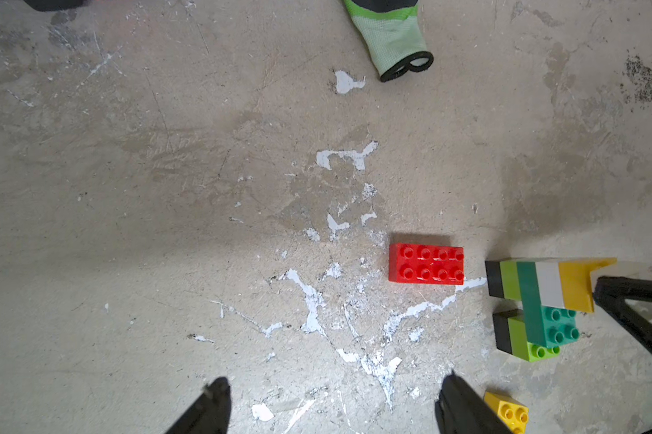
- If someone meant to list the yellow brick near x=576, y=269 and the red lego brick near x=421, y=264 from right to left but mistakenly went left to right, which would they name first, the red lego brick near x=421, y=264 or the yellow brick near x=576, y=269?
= the red lego brick
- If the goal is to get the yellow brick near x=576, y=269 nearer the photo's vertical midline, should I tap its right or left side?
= right
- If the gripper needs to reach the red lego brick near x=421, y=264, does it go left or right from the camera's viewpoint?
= right
